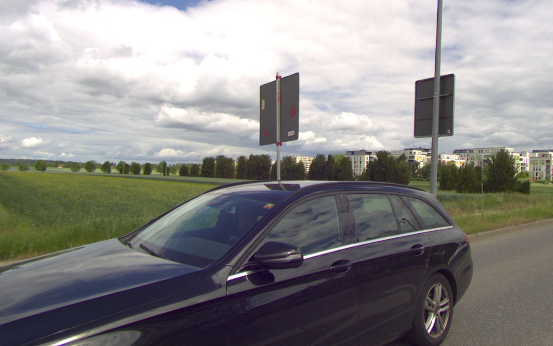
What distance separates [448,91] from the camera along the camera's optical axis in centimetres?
1066

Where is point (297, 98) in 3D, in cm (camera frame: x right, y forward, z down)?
(32, 601, -109)

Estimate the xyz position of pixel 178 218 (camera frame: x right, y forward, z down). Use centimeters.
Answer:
(-87, 350, 39)

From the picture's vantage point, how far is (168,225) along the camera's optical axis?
3.55m

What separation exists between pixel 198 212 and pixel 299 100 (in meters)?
2.89

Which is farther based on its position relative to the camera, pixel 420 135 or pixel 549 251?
pixel 420 135

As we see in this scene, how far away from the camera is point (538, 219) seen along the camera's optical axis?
1254cm

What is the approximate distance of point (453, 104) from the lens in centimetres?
1053

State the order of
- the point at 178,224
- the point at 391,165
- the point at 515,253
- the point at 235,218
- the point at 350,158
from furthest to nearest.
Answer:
the point at 350,158
the point at 391,165
the point at 515,253
the point at 235,218
the point at 178,224

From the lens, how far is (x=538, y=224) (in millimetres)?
12451

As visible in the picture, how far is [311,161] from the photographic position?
67.6 meters

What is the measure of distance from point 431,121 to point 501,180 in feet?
123

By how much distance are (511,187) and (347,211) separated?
151ft

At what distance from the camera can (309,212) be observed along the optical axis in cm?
326

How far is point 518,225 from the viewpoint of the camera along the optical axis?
11336 mm

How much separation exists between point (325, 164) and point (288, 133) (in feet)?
195

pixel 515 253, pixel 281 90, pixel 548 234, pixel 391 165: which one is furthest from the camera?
pixel 391 165

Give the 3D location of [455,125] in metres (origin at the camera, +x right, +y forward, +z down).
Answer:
(4.79, 10.48, -1.22)

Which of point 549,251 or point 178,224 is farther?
point 549,251

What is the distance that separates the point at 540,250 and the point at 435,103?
4.45 m

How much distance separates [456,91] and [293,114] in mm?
6409

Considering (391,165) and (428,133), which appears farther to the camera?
(391,165)

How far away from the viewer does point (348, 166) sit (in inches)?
2417
